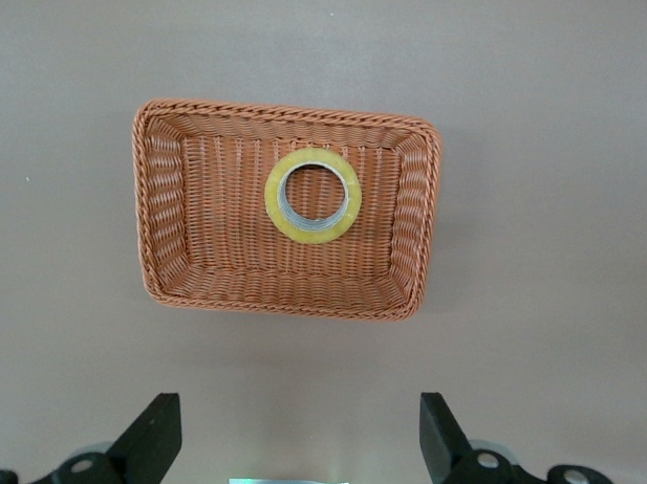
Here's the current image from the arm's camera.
- Tell me the distance between the spot at pixel [115, 159] and the spot at pixel [154, 173]. I need it in cm. Round it. Return JSON.
- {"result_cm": 8}
- How far does the spot at pixel [154, 173] lie from the point of view of this shot in cm? Round it. Return JSON.
- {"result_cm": 48}
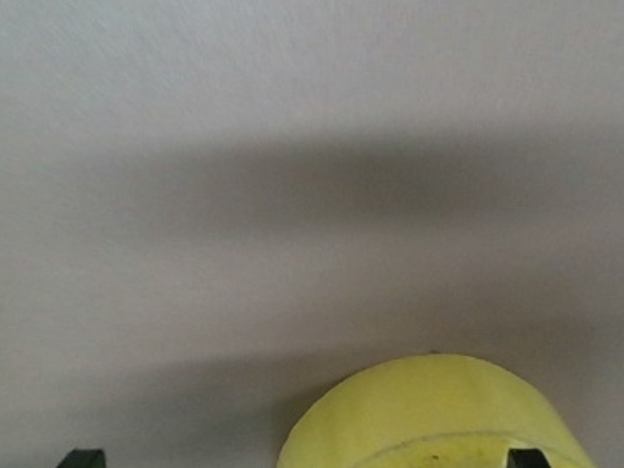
- Tell me the distance between the spot at pixel [395, 216] and the spot at pixel [530, 298]. I need it in cm. Round it. Return JSON.
- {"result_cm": 5}
- How far does the spot at pixel [395, 216] lie from the point of view of this shot in cm? Round it. Return JSON.
- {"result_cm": 21}
